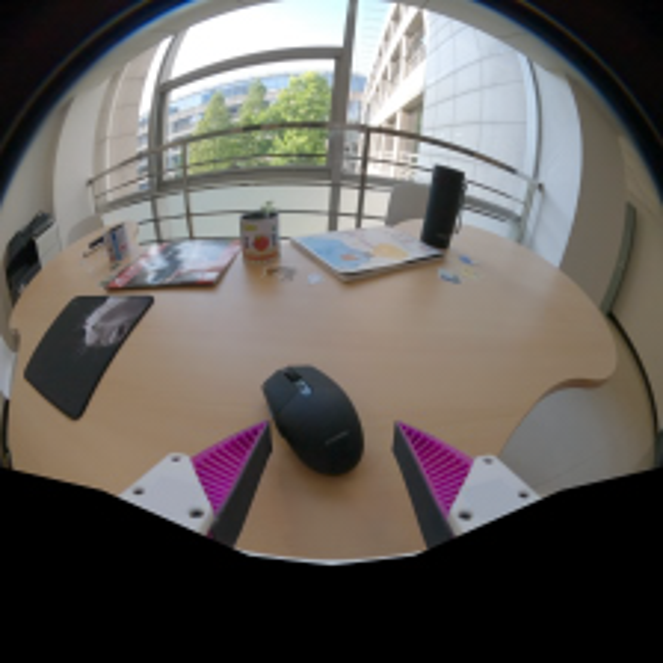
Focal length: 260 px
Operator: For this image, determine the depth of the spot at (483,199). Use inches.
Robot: 62.3 in
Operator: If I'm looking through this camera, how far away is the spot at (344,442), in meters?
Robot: 0.177 m
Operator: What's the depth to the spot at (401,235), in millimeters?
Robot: 598 mm
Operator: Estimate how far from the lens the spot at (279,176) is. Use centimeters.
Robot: 156.4 cm
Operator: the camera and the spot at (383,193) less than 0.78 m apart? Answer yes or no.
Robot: No
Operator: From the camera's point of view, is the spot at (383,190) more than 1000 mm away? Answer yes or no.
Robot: Yes
